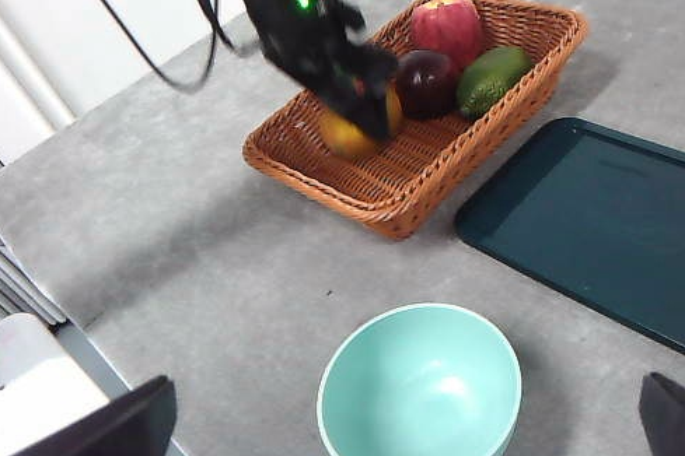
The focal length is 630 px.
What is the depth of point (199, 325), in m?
0.51
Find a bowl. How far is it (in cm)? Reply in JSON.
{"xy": [419, 397], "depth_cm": 41.3}
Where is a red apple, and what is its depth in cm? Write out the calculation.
Pixel: (446, 25)
Edges: (418, 48), (482, 19)
Span in pixels = sqrt((482 - 418)^2 + (48 - 19)^2) = 70 px
Actual span ≈ 6.6 cm
Depth = focal length * actual span / span in pixels = 630 * 6.6 / 70 = 59.4 cm
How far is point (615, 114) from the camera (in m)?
0.56
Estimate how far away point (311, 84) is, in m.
0.47
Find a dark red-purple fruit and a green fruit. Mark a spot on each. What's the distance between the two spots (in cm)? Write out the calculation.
Dark red-purple fruit: pixel (429, 79), depth ≈ 55.9 cm
Green fruit: pixel (488, 76), depth ≈ 53.8 cm
Offset across the image ≈ 4.9 cm
Depth offset = 55.9 - 53.8 = 2.1 cm
Straight-line distance = sqrt(offset across the image^2 + depth offset^2) = sqrt(4.9^2 + 2.1^2) = 5.3 cm
